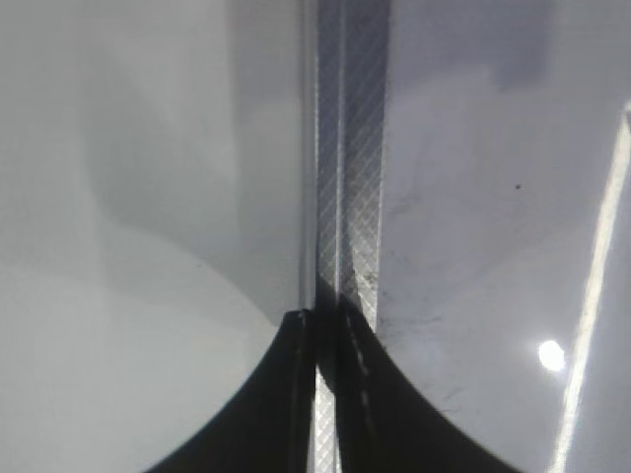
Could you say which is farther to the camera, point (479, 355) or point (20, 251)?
point (479, 355)

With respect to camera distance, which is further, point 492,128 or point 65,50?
point 492,128

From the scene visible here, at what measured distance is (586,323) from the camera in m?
0.145

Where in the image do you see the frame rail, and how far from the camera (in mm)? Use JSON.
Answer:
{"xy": [345, 196], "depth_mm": 114}

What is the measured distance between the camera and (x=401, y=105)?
0.374 feet

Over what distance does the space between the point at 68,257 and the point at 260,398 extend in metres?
0.064

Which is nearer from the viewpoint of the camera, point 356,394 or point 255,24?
point 356,394

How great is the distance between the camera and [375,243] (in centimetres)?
12.2

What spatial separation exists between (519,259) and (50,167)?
12.0 centimetres

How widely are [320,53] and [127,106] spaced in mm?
44

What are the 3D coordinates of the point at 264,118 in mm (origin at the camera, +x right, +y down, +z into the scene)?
(-12, -24, 112)

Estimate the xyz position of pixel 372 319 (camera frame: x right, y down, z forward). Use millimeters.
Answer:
(15, 26, 127)

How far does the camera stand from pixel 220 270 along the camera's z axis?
123 millimetres

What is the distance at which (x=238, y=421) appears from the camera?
0.238ft

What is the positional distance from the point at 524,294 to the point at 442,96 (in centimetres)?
6.3

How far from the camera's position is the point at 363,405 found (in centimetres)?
7.8

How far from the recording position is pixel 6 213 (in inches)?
4.28

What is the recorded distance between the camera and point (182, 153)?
0.366ft
